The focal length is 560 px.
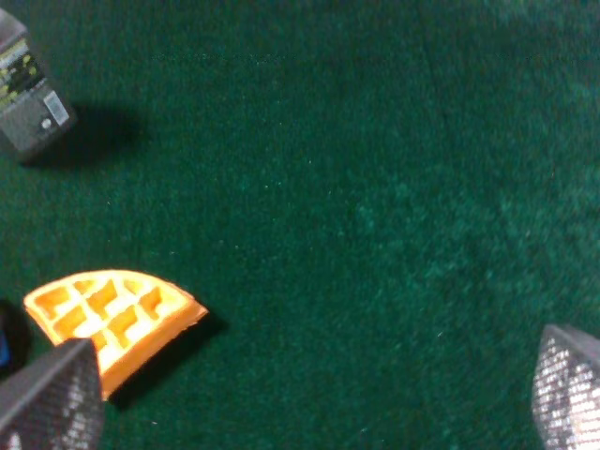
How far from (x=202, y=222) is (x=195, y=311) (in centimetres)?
8.3

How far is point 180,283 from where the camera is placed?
0.406 m

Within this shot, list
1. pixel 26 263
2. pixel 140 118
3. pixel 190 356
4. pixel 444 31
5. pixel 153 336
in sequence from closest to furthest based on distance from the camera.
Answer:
1. pixel 153 336
2. pixel 190 356
3. pixel 26 263
4. pixel 140 118
5. pixel 444 31

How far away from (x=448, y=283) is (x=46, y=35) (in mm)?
412

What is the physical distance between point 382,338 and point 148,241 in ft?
0.605

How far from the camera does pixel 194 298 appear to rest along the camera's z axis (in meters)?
0.401

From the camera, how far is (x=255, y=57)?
502 mm

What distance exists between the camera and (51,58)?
1.646ft

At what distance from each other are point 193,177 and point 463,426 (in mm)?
264

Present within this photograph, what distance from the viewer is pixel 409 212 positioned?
431 mm

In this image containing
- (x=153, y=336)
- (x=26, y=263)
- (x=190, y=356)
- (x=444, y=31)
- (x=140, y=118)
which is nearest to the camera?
(x=153, y=336)

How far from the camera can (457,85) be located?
0.486m

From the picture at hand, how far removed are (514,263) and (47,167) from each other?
1.194ft

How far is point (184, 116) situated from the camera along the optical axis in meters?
0.473

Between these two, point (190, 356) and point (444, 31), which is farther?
point (444, 31)

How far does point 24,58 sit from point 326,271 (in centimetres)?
25.5

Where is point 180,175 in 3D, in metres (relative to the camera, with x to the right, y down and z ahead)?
(-0.093, -0.041, 0.447)

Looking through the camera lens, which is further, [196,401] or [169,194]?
[169,194]

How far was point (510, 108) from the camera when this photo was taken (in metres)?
0.475

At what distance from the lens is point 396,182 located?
0.444 metres

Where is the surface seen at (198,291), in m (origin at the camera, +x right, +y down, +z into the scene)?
(-0.071, 0.045, 0.403)

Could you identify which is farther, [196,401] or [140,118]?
[140,118]

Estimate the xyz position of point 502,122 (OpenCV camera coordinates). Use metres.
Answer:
(0.169, -0.087, 0.468)
